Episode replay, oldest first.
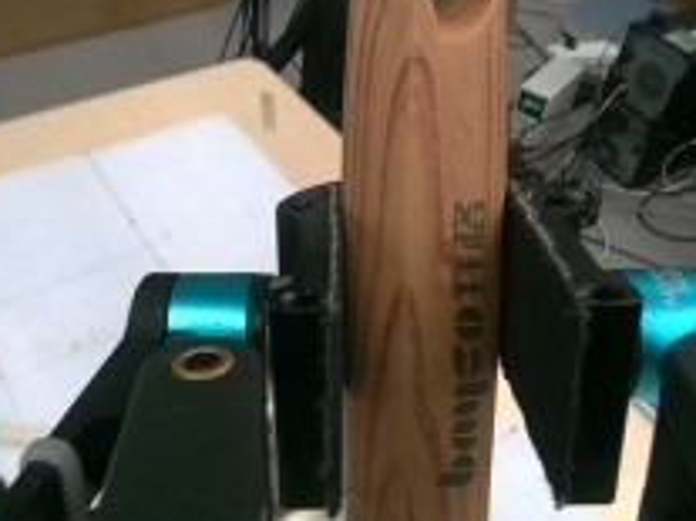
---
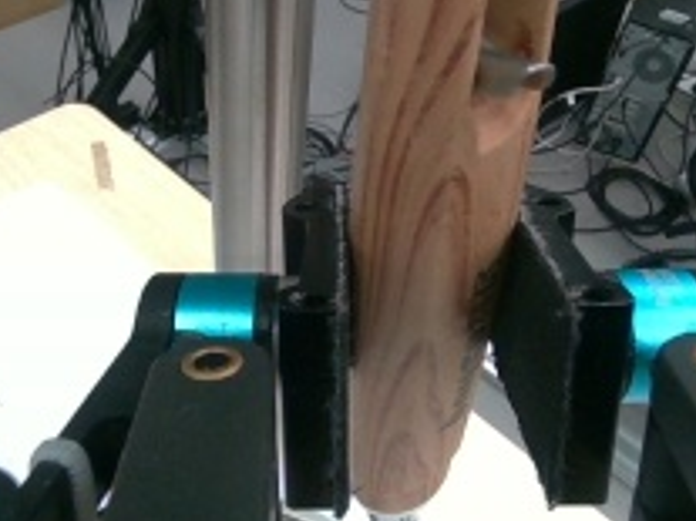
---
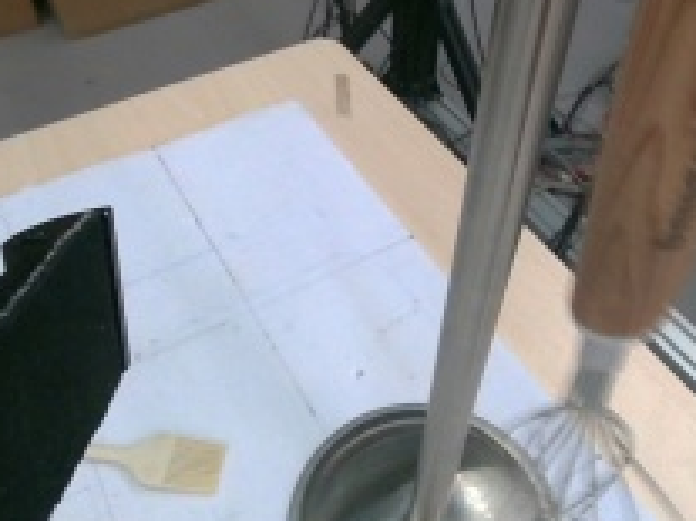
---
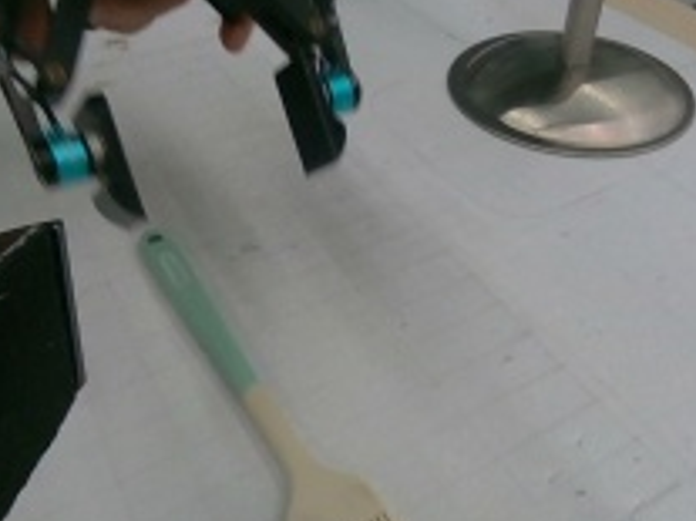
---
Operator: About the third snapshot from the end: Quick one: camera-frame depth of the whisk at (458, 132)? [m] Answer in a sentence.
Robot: It's about 0.079 meters away.
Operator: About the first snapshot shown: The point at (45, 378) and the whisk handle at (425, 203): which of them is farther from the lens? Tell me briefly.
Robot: the point at (45, 378)
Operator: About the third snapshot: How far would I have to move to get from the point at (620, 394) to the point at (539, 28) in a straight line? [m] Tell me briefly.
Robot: Roughly 0.354 meters in a straight line.
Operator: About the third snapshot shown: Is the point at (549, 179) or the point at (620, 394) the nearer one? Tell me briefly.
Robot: The point at (620, 394), it seems.
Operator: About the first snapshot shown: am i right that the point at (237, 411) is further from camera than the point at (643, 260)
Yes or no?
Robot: No
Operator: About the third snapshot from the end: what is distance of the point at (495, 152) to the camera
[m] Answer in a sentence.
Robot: That's 0.083 meters.
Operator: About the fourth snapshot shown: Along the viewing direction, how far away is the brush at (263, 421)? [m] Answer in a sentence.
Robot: The depth is 0.269 meters.
